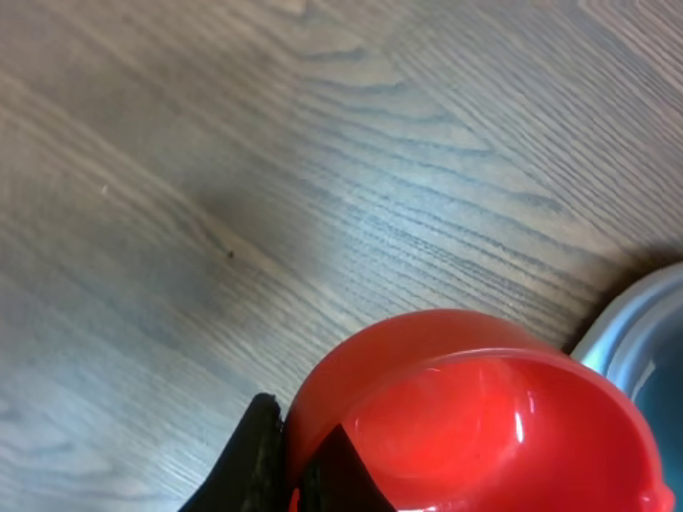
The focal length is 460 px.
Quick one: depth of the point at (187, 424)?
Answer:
approximately 269 mm
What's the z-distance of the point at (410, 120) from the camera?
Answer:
approximately 262 mm
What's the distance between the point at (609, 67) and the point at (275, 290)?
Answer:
approximately 229 mm
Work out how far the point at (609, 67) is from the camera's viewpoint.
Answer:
approximately 275 mm
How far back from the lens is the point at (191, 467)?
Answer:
approximately 274 mm
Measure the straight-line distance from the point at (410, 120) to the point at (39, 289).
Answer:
approximately 229 mm
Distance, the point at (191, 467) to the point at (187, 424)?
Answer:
approximately 28 mm
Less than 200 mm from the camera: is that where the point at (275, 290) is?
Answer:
no
